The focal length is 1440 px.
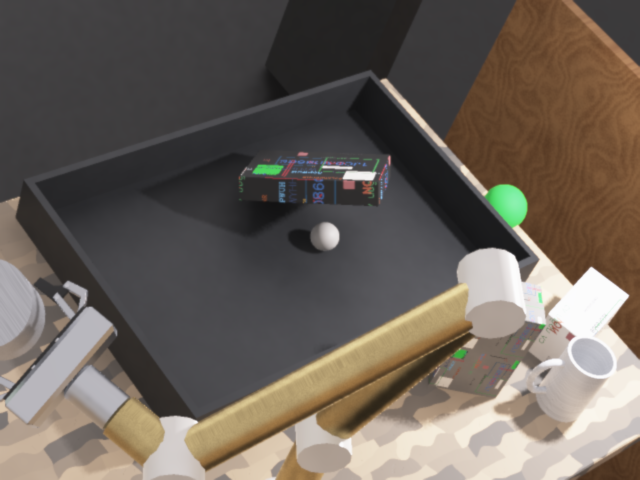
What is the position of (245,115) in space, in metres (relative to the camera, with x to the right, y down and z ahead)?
(-0.105, -0.176, 2.035)

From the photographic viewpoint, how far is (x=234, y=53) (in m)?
3.669

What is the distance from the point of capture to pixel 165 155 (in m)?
1.982

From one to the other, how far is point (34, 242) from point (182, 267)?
0.196m

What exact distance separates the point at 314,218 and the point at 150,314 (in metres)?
0.315

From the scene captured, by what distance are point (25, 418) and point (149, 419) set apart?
0.116 meters

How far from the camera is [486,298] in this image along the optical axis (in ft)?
4.466

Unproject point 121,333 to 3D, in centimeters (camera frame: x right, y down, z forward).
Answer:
(-24.2, 11.4, 175.7)

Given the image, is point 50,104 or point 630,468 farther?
point 50,104

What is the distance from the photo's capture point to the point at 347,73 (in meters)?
3.424

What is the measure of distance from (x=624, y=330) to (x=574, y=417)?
0.538 meters

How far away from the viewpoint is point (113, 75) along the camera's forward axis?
11.431 ft

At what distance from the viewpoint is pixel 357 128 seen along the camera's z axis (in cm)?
219.7

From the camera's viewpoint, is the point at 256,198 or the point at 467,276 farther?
the point at 256,198

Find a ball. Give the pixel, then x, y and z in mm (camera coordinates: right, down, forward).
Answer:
(324,236), at (6, -5, 1982)

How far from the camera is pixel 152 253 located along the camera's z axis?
1915 millimetres

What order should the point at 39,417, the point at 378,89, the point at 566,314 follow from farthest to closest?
1. the point at 378,89
2. the point at 566,314
3. the point at 39,417

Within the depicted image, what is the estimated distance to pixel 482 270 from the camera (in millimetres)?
1384
